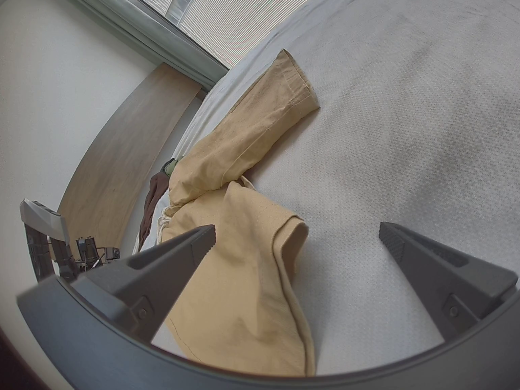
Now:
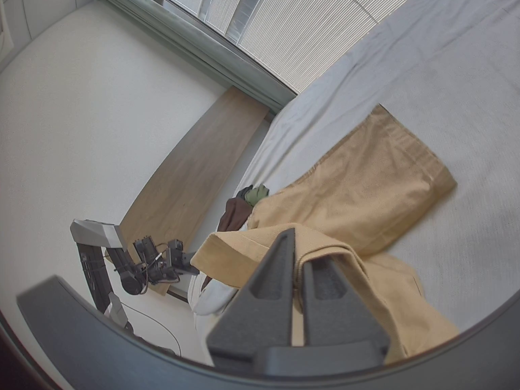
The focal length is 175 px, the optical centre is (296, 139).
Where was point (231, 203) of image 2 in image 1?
[153, 179]
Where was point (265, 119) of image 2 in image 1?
[197, 97]
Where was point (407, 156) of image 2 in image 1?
[288, 91]
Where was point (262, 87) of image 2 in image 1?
[193, 63]
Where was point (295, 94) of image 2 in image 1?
[227, 70]
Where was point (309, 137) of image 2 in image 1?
[226, 103]
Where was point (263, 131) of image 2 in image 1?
[194, 109]
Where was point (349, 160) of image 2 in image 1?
[242, 109]
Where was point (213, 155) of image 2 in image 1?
[141, 135]
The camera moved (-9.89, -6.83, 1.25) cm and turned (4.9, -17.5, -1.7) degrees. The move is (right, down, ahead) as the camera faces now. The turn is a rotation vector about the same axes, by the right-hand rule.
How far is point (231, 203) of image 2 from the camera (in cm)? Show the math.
In image 1: (153, 179)
Lens distortion: too large to triangulate
Estimated depth: about 65.7 cm
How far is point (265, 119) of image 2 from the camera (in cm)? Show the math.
In image 1: (197, 97)
Lens distortion: too large to triangulate
Estimated depth: about 151.3 cm
